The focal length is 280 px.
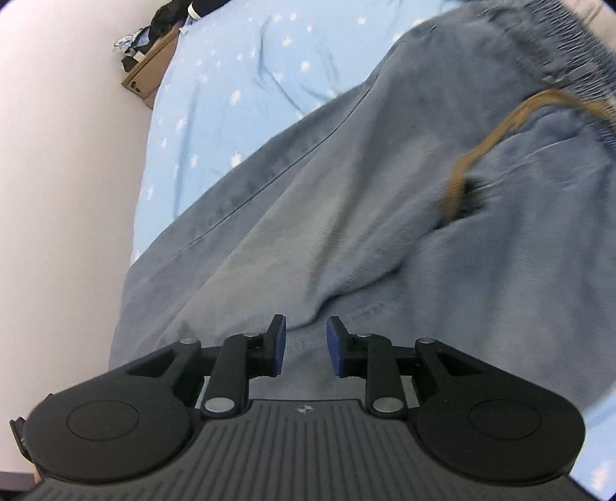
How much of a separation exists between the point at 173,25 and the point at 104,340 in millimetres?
1296

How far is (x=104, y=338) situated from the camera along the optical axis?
2.587 ft

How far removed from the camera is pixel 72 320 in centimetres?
69.2

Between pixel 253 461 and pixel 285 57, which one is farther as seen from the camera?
pixel 285 57

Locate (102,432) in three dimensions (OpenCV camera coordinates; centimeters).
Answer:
(-4.1, 3.6, 3.8)

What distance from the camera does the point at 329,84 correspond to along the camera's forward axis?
1.093 ft

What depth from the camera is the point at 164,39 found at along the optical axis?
0.858 m

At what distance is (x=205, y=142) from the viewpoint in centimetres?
44.0

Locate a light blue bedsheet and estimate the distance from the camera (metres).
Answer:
(230,76), 0.479 metres

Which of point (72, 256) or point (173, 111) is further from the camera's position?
point (72, 256)

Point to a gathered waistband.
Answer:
[557,50]

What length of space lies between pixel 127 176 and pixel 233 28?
2.486 ft

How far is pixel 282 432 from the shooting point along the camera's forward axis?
0.050 metres

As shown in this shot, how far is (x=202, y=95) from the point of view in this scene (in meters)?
0.512

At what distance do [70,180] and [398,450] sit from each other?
3.824ft

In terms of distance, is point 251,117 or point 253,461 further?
point 251,117

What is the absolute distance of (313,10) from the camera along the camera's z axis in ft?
1.406

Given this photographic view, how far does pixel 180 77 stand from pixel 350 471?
85.7 centimetres

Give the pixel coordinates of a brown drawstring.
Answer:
(496, 131)

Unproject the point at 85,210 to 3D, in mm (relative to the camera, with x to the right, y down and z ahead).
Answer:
(-806, -151, 811)
